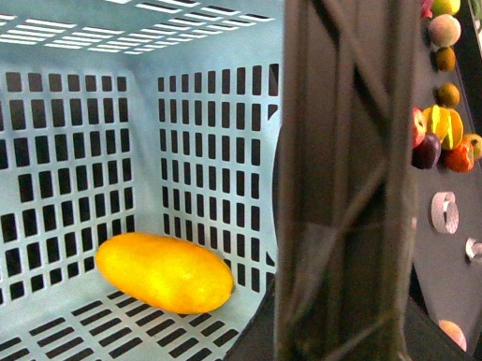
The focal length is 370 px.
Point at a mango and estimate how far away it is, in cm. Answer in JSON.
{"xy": [166, 272], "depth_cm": 30.1}
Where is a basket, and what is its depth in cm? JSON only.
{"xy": [78, 144], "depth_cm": 31.6}
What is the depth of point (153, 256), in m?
0.312
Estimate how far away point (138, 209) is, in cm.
36.0
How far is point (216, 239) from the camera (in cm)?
33.4
